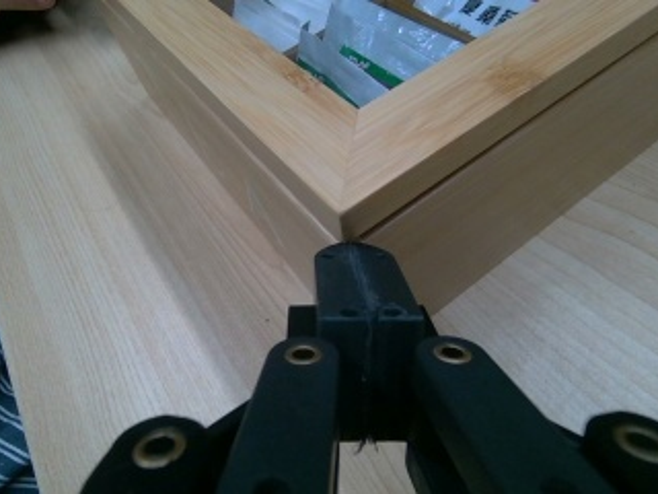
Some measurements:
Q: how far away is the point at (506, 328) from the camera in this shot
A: 167 millimeters.
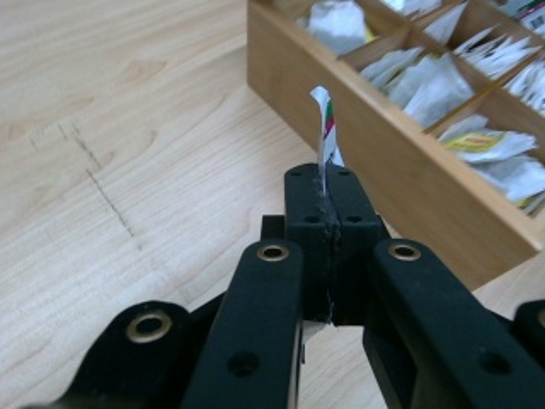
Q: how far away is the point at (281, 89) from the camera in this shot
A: 271 millimeters.
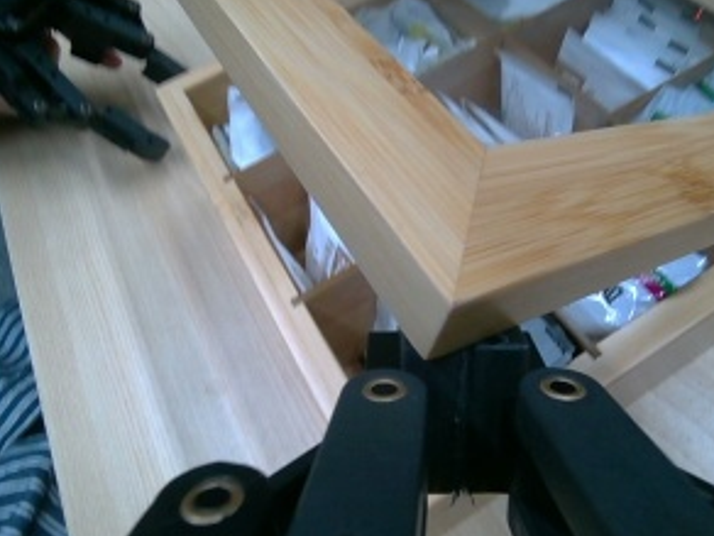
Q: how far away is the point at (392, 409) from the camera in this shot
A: 68 millimeters.
